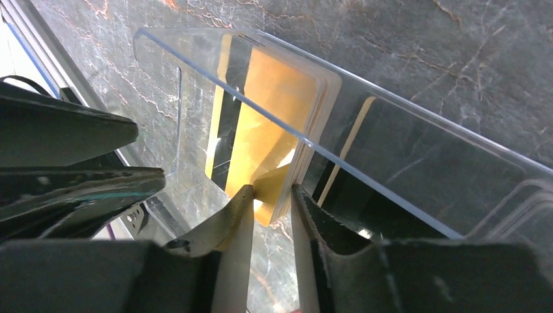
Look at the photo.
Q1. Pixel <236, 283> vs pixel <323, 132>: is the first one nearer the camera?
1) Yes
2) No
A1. 1

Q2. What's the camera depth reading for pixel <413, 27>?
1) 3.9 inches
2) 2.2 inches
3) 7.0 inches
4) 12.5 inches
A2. 1

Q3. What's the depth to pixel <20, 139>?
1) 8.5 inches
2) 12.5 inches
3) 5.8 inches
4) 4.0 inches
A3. 4

